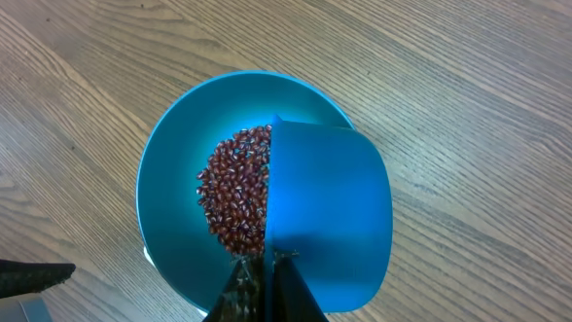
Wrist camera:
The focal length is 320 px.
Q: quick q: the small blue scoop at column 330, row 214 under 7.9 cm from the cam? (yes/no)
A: no
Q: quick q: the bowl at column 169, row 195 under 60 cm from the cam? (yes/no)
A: yes
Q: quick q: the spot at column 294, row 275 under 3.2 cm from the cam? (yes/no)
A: no
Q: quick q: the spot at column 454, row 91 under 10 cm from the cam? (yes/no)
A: no
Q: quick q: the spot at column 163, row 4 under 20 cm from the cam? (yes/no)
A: no
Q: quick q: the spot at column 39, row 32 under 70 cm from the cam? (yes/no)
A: yes
